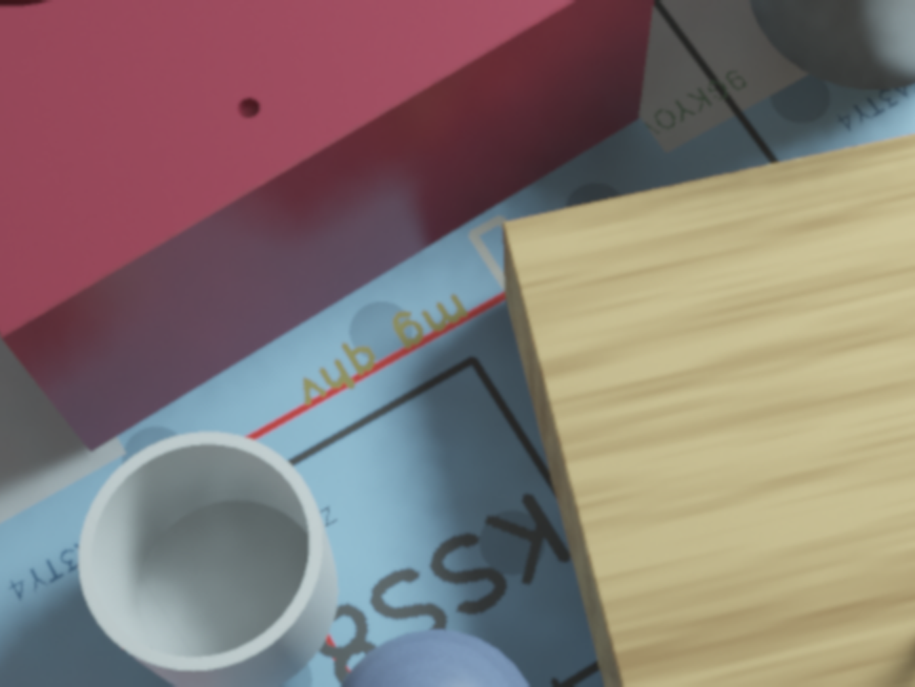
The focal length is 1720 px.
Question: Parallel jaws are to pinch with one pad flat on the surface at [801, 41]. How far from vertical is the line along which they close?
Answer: 83 degrees

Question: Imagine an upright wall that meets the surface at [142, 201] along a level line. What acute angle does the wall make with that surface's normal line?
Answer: 0 degrees

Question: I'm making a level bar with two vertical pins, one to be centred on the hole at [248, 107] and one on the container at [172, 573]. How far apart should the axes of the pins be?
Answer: 8.1cm

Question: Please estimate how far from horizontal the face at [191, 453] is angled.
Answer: 88 degrees

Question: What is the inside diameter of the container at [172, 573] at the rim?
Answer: 4.3cm

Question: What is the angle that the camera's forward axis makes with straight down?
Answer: 21 degrees

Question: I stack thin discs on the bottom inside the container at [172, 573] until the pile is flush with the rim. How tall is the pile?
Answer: 3.8cm

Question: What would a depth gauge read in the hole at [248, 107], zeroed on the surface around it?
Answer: 0.3cm

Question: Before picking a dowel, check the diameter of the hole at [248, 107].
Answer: 0.5cm

